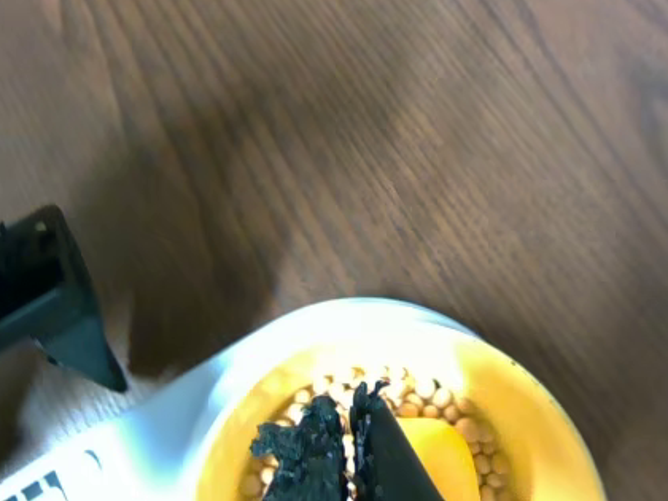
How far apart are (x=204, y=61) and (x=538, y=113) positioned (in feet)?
0.59

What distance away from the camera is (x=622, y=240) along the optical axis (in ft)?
0.84

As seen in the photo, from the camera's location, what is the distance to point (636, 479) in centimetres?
22.5

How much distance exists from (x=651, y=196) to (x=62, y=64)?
1.040 ft

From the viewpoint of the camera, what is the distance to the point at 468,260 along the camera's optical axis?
251mm

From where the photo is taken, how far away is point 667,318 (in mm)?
245

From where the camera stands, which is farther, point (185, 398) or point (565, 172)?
point (565, 172)

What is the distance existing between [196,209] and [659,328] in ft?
0.76

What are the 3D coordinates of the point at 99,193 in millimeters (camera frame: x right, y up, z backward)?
(-117, 29, -257)

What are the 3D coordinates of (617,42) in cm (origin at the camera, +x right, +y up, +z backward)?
(15.9, 11.6, -28.9)

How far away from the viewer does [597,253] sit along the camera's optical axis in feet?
0.83

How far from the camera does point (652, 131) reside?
274 millimetres

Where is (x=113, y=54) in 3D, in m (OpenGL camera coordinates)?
(-0.119, 0.106, -0.279)

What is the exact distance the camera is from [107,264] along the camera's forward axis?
0.25 m

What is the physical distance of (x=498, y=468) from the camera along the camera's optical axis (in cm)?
16.8

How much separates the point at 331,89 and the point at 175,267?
123mm

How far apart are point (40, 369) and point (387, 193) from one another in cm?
18.3

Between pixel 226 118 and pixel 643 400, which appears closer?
pixel 643 400

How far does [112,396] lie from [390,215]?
0.15 meters

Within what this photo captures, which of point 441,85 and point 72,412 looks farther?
point 441,85

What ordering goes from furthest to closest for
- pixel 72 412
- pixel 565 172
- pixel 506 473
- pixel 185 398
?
pixel 565 172 > pixel 72 412 > pixel 185 398 > pixel 506 473

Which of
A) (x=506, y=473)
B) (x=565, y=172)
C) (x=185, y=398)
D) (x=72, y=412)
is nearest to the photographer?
(x=506, y=473)

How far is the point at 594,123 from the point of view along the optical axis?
0.900ft
